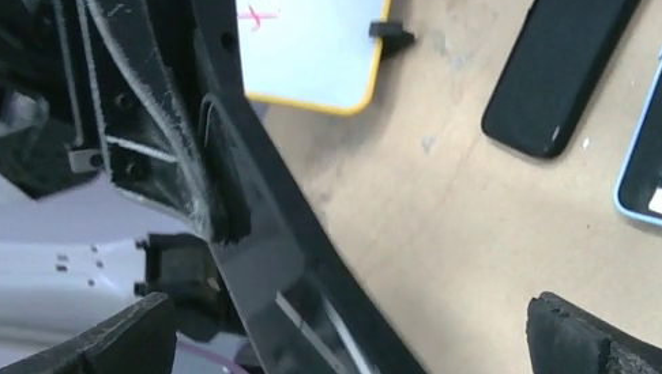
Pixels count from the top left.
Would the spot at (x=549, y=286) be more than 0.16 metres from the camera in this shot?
Yes
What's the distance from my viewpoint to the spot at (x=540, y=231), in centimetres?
Looks like 37.3 centimetres.
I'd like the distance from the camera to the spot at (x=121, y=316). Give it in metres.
It's about 0.124 metres away.
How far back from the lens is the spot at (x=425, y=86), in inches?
The depth is 20.4 inches.
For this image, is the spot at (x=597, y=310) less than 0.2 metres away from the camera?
No
